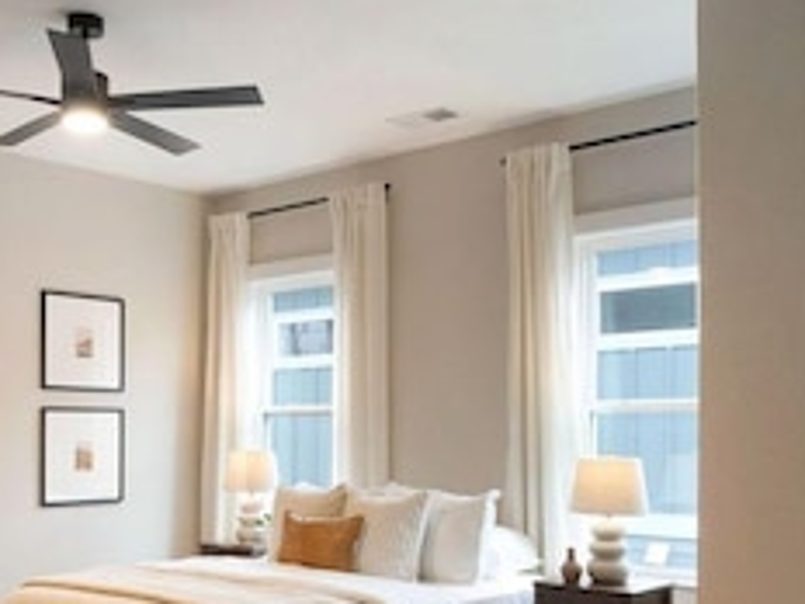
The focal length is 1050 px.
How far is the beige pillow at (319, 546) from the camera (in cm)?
468.0
